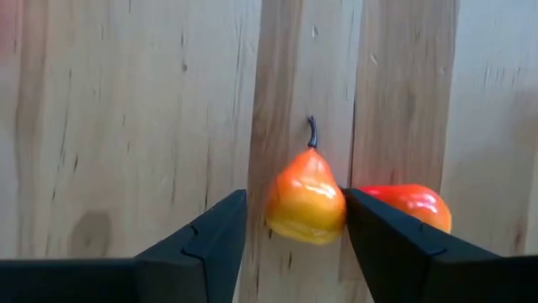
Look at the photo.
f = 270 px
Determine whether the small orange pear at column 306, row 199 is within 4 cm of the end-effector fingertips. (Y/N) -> Y.
